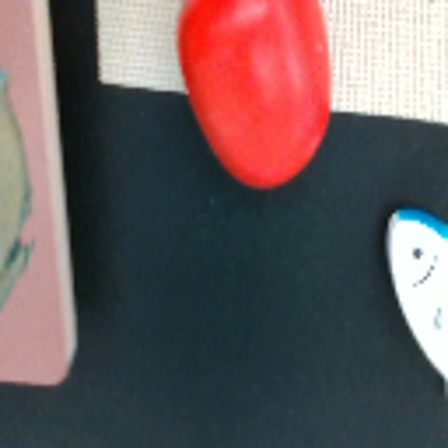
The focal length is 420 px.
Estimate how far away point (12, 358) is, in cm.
18.4
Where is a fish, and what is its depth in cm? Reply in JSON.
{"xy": [414, 239], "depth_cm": 19.1}
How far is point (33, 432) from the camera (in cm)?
23.3
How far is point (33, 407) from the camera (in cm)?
22.7
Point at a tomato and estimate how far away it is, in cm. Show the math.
Position in the image: (257, 75)
Edges: (190, 94), (327, 94)
Apparent span = 327 − 190 = 137 px
True span ≈ 5.0 cm
Distance = focal length × true span / apparent span = 420 × 5.0 / 137 = 15.3 cm
